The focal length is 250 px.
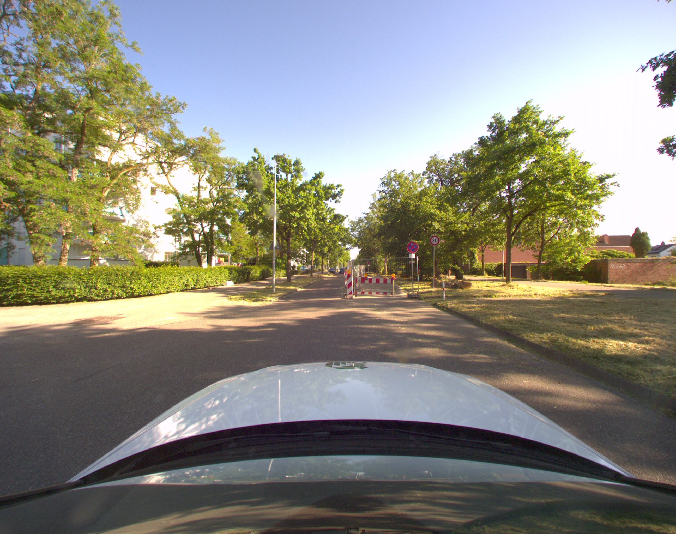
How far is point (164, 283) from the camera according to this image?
45.3 ft

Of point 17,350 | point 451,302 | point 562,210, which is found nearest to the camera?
point 17,350

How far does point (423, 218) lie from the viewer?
19.5 m

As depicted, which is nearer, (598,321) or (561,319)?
(598,321)

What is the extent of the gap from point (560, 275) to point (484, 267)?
1080cm

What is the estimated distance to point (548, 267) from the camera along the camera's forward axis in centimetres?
2581

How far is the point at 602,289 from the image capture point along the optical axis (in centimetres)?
1485

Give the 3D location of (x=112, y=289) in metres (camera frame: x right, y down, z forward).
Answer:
(-10.68, 1.11, 11.74)

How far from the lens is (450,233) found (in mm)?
21697

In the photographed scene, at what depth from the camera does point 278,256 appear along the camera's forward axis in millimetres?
38790

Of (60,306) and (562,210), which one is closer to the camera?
(60,306)

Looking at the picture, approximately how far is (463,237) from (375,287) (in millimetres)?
8780

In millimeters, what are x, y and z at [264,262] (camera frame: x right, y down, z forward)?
(-11157, -429, 36142)

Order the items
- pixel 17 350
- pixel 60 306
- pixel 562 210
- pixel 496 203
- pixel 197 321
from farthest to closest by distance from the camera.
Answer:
pixel 562 210 → pixel 496 203 → pixel 60 306 → pixel 197 321 → pixel 17 350

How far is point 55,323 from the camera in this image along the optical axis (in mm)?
7595

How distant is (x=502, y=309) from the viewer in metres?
7.95

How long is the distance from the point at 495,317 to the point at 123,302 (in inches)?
589

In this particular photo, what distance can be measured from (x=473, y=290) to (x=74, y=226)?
24.2 m

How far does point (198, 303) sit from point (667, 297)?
20.6 m

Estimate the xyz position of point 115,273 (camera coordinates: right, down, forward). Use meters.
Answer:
(-10.66, 0.37, 11.89)

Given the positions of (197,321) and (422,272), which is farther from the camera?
(422,272)

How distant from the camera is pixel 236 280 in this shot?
22895 mm

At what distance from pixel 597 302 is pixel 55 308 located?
2067cm
